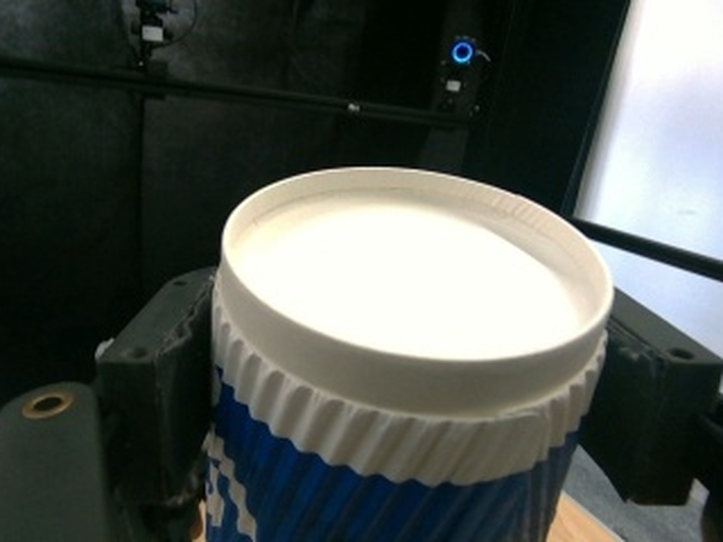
Operator: How far does the camera sit from the surface at (525, 147)? Roughly is fine.
Robot: Roughly 1606 mm.
Operator: distance camera the surface at (475, 44)
Roughly is fine.
Robot: Somewhere near 1492 mm.
Operator: Compared with the surface at (222, 161), is the surface at (272, 366) farther from the camera? (yes/no)
Robot: no
